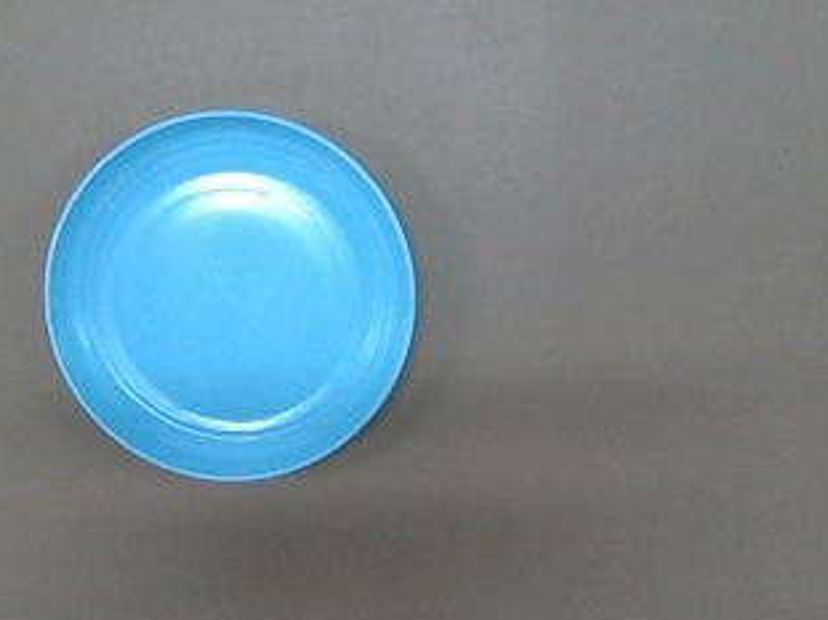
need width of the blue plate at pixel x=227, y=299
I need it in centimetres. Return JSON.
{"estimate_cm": 19.9}

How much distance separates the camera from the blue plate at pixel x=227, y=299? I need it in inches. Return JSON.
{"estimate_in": 22.3}

